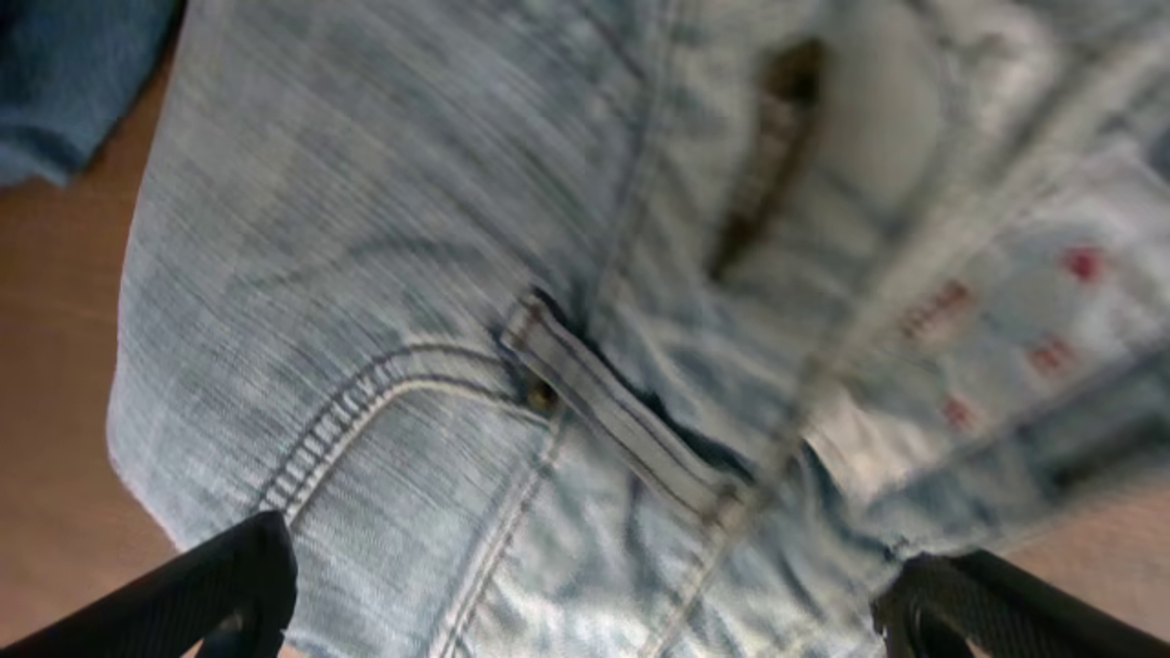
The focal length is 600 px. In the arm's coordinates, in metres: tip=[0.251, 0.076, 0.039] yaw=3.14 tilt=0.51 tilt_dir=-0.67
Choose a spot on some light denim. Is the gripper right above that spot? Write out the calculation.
Light denim: pixel (595, 454)
Spot straight below the gripper: (607, 510)
Gap right in the picture ~ -0.003 m
Gap up in the picture ~ 0.010 m
Picture right, in the arm's axes = (cos(yaw), sin(yaw)) = (cos(3.14), sin(3.14)) = (-1.000, 0.002)
Picture up, in the arm's axes = (-sin(yaw), cos(yaw)) = (-0.002, -1.000)
Move = gap right * picture right + gap up * picture up = -0.003 * (-1.000, 0.002) + 0.010 * (-0.002, -1.000) = (0.003, -0.010) m
New position = tip + move = (0.251, 0.076) + (0.003, -0.010) = (0.254, 0.066) m
Length of the move = sqrt(0.003**2 + (-0.010)**2) = 0.010 m
Lined up (within 0.02 m)? 0.010 < 0.02, so yes
